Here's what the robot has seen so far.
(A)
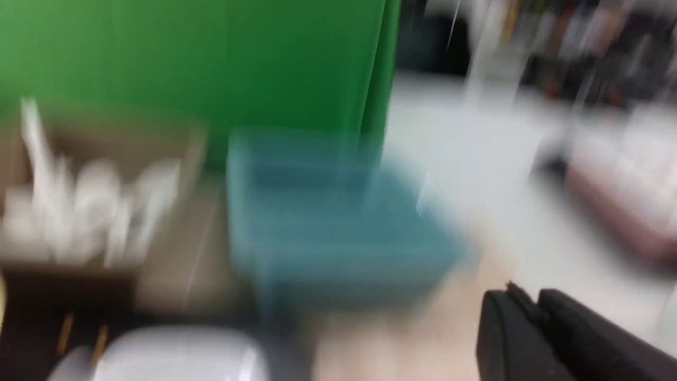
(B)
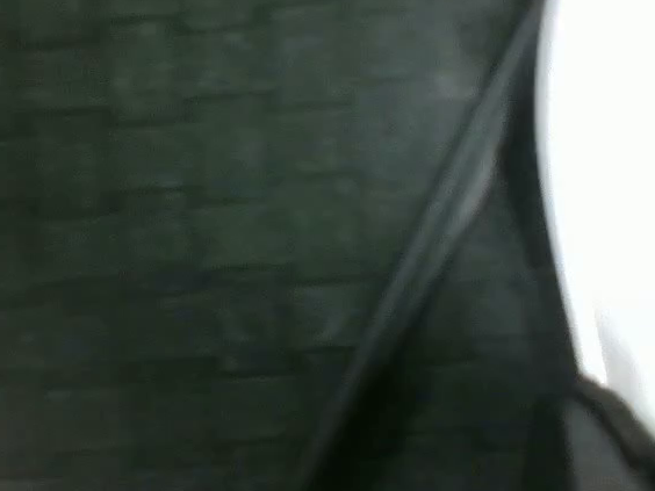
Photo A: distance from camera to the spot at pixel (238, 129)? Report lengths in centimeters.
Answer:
The camera is 68 cm from the spot at pixel (238, 129).
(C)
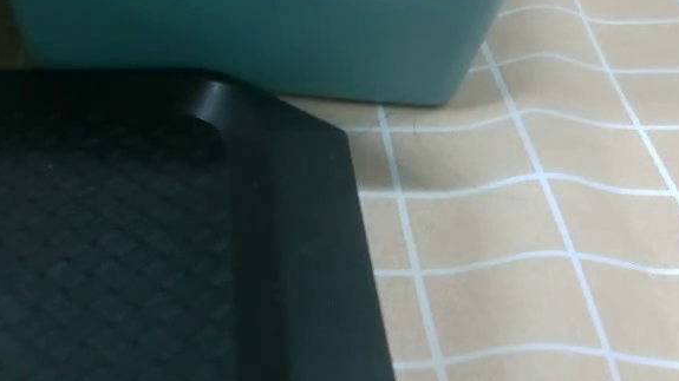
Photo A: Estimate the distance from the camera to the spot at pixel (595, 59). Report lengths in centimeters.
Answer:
Looks like 293 cm.
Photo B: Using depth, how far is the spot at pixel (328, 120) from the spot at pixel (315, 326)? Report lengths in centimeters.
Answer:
3 cm or so.
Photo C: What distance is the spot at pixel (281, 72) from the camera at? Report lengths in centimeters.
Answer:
Roughly 41 cm from the viewpoint.
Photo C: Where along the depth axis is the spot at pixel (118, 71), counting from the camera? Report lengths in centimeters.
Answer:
About 41 cm from the camera.
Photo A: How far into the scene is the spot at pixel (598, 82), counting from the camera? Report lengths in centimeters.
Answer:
I'd say 291 cm.
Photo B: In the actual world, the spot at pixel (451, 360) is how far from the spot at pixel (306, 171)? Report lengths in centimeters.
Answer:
Straight line: 3 cm.
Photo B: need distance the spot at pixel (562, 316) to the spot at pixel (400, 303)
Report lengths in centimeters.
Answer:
Approximately 2 cm.
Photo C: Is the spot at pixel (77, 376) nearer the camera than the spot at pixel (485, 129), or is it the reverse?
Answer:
Looks like the spot at pixel (77, 376).
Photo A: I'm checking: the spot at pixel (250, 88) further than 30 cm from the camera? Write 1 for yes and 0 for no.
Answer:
1
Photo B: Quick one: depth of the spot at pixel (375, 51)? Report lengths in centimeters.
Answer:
The spot at pixel (375, 51) sits about 13 cm away.
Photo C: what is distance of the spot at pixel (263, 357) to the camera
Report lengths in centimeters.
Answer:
About 30 cm.
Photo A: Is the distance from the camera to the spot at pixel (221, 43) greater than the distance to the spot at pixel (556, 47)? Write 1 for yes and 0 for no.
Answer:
0
